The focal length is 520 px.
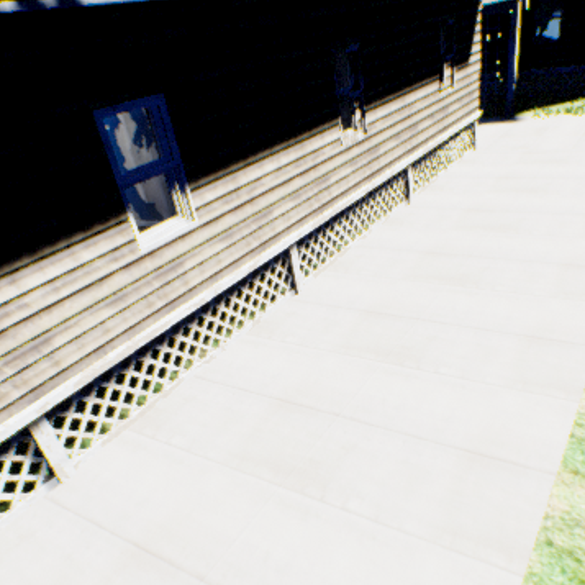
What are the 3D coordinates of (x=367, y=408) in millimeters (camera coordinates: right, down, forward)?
(933, 1455, 6283)

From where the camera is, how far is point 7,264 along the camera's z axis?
5367mm

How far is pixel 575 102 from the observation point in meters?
20.8

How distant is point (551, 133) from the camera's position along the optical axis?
56.3ft

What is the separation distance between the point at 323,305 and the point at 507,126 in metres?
13.5

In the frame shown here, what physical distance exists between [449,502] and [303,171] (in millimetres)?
6188

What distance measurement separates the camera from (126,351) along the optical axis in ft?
21.2

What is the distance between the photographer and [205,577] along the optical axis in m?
4.49

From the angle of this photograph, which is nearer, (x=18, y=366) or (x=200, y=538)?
(x=200, y=538)

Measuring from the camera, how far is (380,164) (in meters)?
11.6

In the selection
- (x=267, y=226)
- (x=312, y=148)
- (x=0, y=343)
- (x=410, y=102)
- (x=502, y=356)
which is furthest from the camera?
(x=410, y=102)

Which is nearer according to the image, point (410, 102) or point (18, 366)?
point (18, 366)

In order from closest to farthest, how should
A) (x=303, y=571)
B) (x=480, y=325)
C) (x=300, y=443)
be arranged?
1. (x=303, y=571)
2. (x=300, y=443)
3. (x=480, y=325)

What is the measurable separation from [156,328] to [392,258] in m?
5.22

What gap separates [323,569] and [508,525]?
174 centimetres

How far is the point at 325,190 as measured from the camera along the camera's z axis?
32.5 ft

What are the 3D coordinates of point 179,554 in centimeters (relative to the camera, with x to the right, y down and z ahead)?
(-109, 252, 478)

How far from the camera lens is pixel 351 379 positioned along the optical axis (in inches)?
272

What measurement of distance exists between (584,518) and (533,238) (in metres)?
6.79

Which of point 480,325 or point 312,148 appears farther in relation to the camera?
point 312,148

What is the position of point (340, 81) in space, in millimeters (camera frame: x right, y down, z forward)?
(1609, -6726, 18301)

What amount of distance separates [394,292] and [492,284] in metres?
1.63

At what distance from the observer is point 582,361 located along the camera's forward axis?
6.41 meters
